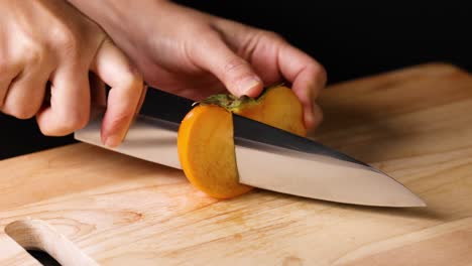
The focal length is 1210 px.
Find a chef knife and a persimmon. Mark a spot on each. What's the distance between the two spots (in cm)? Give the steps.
Chef knife: pixel (259, 157), depth ~ 70.8 cm
Persimmon: pixel (219, 138), depth ~ 70.5 cm
Difference across the image ~ 2.6 cm
Depth difference = 70.8 - 70.5 = 0.3 cm
Straight-line distance = sqrt(difference across the image**2 + depth difference**2) = sqrt(2.6**2 + 0.3**2) = 2.6 cm
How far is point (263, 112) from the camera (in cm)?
72.9
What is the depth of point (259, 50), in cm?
82.6
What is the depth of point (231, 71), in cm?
74.5
